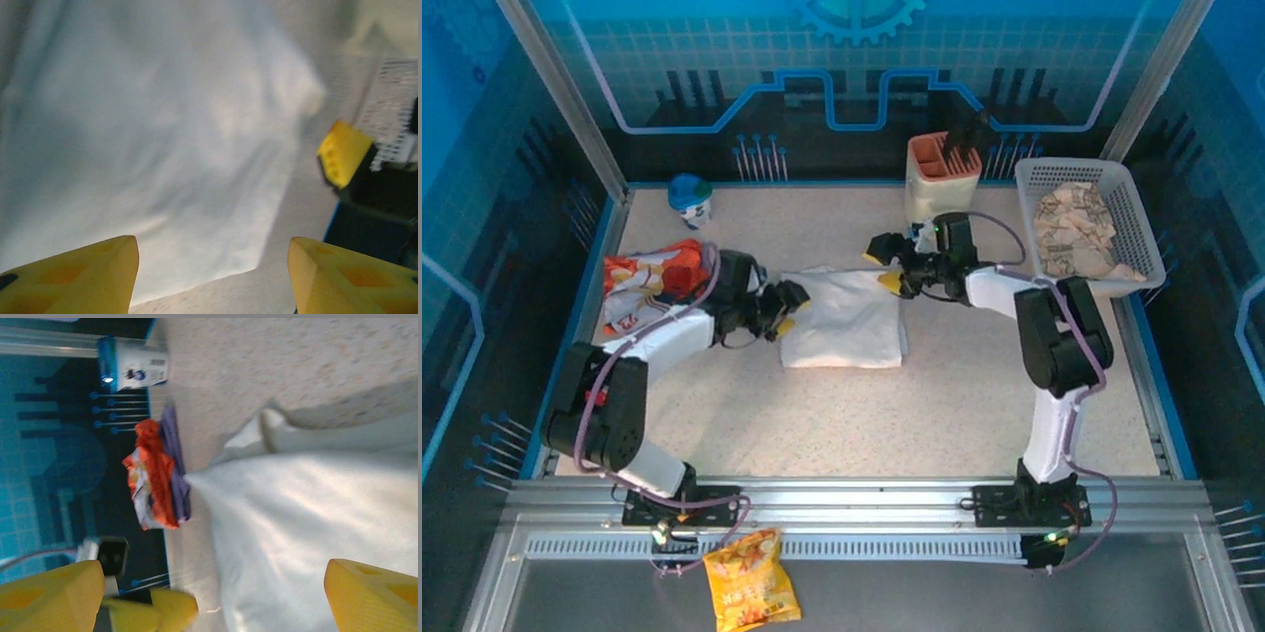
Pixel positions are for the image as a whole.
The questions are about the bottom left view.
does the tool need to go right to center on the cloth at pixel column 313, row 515 Yes.
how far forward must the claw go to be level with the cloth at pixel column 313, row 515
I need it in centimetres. 6.2 centimetres.
